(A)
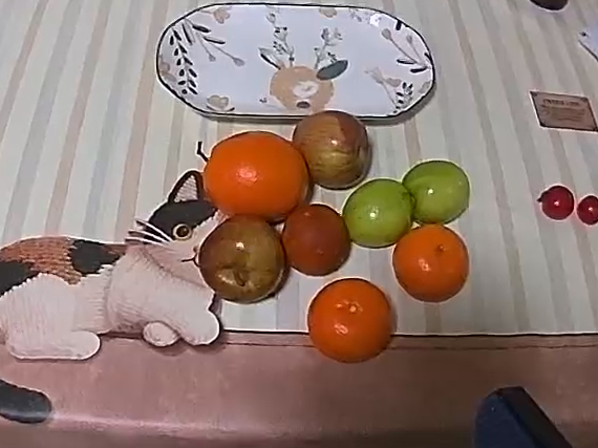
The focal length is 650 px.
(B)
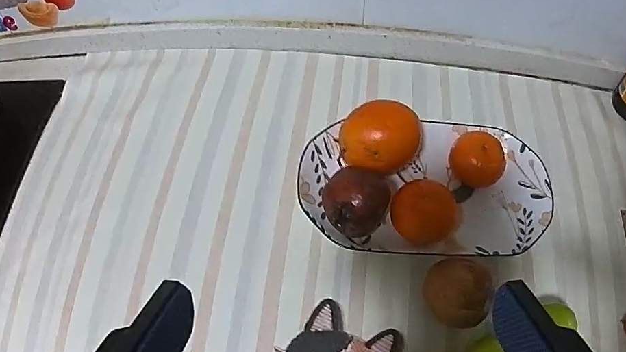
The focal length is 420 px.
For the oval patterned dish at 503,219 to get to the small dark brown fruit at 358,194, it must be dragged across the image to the left.
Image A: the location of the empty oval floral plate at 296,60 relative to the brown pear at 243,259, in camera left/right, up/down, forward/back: 6 centimeters to the right, 19 centimeters up and 17 centimeters forward
